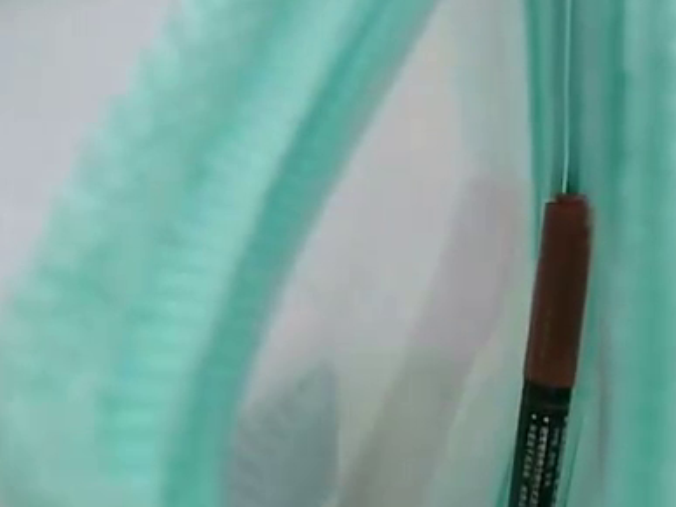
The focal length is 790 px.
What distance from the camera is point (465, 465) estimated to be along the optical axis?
0.236 metres

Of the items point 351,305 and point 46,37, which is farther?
point 46,37

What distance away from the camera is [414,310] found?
0.875 ft

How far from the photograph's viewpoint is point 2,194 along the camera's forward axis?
1.126 ft

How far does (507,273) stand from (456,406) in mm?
45

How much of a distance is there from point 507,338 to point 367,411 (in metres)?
0.051

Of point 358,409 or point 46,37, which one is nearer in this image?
point 358,409

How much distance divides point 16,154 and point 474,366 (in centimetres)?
22.5

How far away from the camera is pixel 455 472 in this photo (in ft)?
0.772

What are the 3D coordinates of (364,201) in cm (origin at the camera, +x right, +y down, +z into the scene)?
(1.0, -1.9, 29.1)

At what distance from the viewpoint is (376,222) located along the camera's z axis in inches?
11.31

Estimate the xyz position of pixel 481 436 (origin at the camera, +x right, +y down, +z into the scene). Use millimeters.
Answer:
(44, 56, 239)

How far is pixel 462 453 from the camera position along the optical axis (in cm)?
23.8

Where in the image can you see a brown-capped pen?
(552,340)

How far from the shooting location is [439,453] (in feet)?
0.787

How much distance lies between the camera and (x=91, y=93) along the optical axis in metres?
0.364

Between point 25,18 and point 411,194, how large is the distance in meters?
0.251
